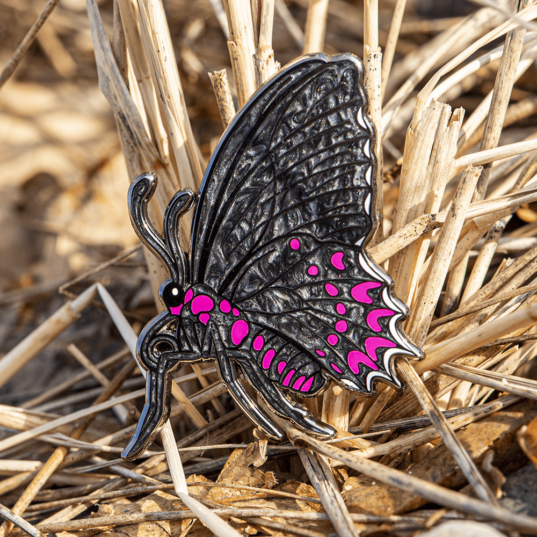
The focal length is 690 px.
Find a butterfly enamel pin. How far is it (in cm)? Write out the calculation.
Location: (276, 256)
Edge pixels: (241, 408), (321, 57)
Apparent span = sqrt((321 - 241)**2 + (408 - 57)**2) = 360 px
Real span ~ 3.9 cm
Depth = focal length * real span / apparent span = 690 * 3.9 / 360 = 7.5 cm
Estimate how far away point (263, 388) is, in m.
0.076
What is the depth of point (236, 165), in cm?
7.3
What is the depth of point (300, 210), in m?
0.073
